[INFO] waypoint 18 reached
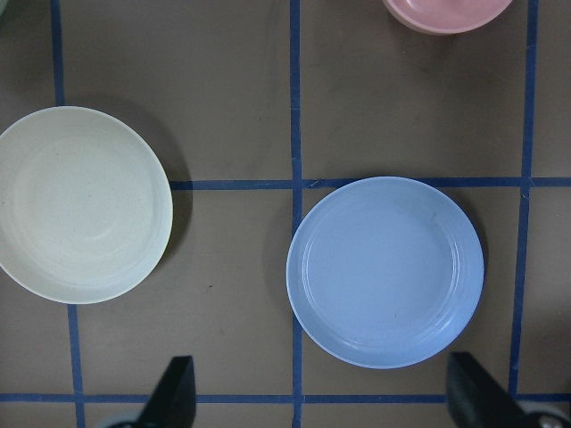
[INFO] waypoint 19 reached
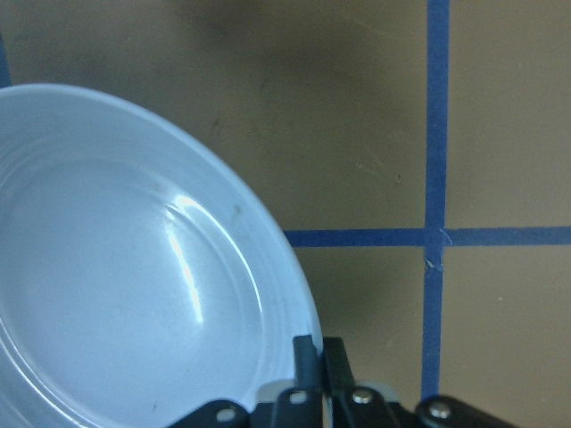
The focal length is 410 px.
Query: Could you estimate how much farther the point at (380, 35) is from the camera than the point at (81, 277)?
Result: 2.7 centimetres
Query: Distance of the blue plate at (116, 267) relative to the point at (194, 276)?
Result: 3.3 centimetres
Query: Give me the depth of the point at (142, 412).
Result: 18.2 centimetres
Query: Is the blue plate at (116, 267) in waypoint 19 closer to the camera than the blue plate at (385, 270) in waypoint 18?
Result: yes
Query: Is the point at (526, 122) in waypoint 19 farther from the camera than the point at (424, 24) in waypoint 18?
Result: no
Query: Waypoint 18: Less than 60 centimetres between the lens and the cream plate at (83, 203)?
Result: yes
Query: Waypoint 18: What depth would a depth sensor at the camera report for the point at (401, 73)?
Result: 42.5 centimetres
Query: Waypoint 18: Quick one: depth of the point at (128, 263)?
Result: 44.1 centimetres
